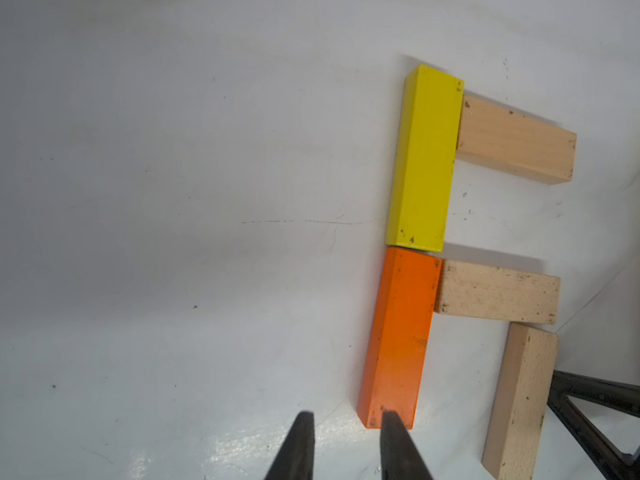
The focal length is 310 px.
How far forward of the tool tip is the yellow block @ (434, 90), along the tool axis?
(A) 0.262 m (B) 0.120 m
(B)
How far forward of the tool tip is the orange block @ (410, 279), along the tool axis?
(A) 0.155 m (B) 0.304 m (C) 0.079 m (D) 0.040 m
(C)
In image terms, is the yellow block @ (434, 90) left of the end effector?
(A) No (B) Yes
(A)
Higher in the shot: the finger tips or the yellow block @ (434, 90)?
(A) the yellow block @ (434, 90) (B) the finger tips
(A)
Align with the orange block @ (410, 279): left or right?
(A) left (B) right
(B)
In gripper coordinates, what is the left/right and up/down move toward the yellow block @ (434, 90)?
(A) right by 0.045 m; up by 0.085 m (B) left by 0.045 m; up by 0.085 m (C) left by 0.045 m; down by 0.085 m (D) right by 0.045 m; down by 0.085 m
(A)
